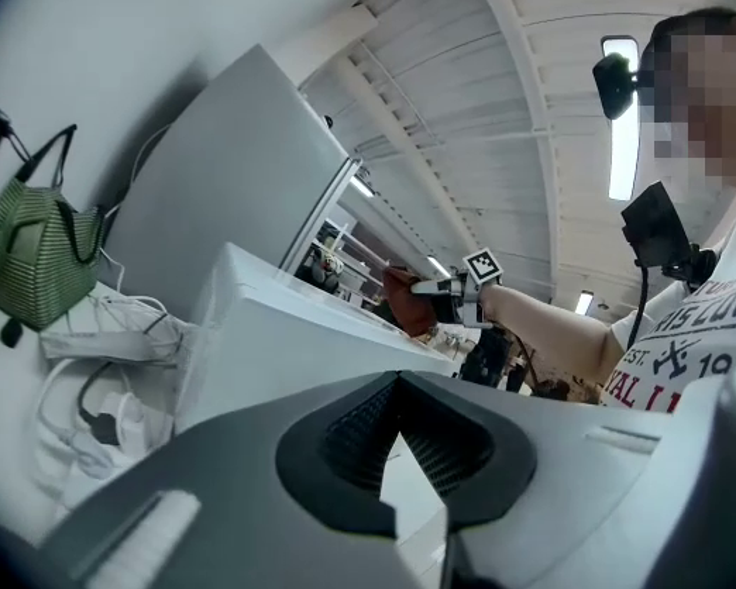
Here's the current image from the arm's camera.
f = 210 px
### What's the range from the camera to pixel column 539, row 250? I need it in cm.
271.9 centimetres

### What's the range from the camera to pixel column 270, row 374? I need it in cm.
18.9 centimetres

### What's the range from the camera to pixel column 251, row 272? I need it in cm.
23.5 centimetres

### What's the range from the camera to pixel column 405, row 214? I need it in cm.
403.9 centimetres

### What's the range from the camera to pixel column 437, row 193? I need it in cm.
264.2 centimetres

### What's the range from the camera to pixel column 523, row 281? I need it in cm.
387.3 centimetres

